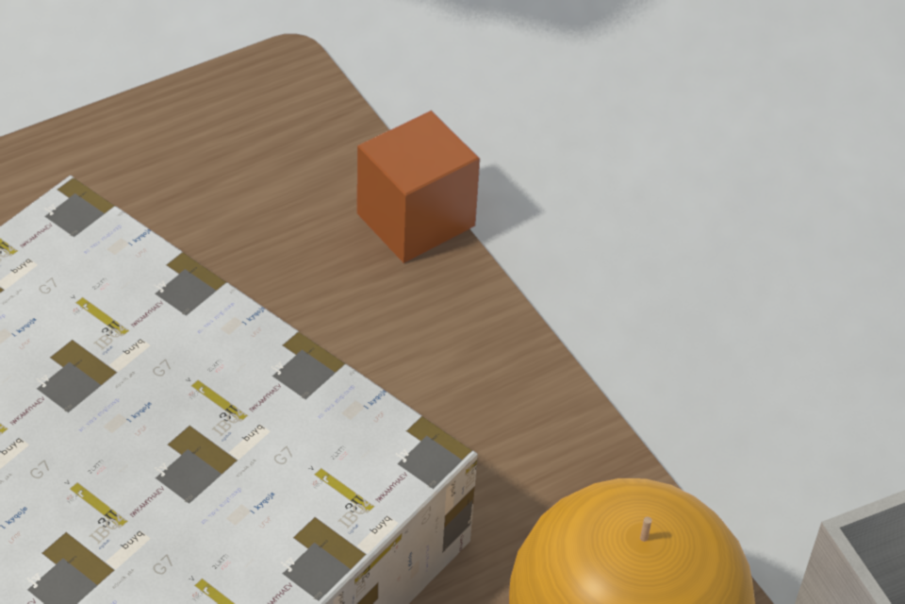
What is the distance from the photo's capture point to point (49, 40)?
0.876 metres

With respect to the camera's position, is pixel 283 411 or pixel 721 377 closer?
pixel 283 411

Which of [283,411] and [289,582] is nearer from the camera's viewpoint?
[289,582]

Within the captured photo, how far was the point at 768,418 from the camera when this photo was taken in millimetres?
755

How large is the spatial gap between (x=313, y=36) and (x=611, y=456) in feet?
0.859

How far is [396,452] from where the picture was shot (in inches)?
26.21

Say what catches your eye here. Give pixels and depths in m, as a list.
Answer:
- block (417, 185): 0.767 m

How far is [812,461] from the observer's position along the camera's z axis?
0.742 meters

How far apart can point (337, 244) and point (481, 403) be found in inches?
3.88

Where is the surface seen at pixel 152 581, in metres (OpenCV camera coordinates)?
(-0.096, 0.090, 0.629)

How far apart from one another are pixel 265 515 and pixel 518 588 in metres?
0.087

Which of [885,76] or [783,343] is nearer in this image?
[783,343]

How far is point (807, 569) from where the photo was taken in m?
0.645

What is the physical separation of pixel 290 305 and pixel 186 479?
139mm

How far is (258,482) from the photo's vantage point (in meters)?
0.656

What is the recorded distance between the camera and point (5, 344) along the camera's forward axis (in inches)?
27.14

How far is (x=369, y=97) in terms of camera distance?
86.1cm

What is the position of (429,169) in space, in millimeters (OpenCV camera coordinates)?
(-9, -52, 773)
